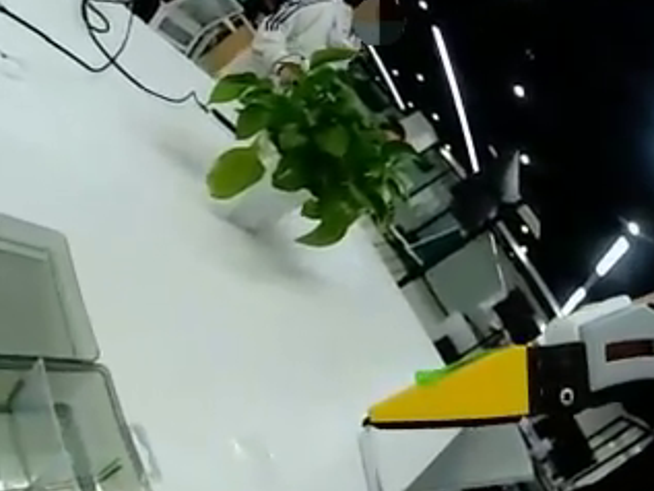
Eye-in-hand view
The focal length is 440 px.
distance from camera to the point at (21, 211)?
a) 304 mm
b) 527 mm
a
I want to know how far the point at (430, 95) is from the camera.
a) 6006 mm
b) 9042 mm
a
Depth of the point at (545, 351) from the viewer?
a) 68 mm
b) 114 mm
b
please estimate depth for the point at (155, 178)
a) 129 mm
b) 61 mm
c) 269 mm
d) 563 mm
d
